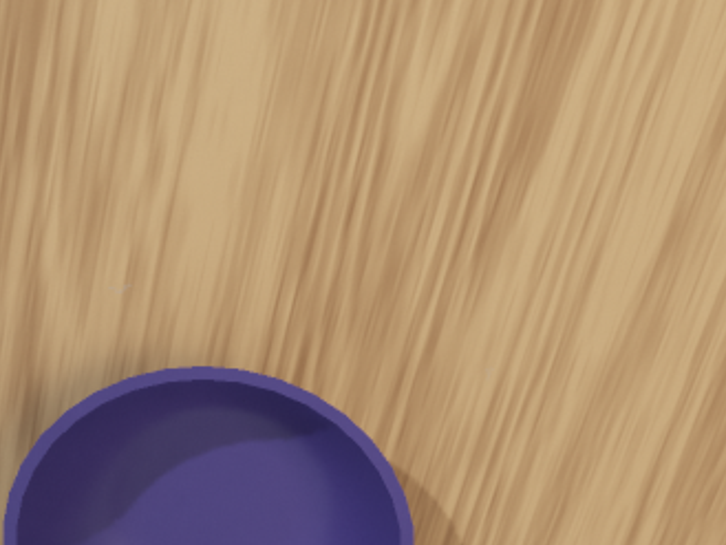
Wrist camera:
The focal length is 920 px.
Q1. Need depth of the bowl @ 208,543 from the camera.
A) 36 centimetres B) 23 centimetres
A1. B

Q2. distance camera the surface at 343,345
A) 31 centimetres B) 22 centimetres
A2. B

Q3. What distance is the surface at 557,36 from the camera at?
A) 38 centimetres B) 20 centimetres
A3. B

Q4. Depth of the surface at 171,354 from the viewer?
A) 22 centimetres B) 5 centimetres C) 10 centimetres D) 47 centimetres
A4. A

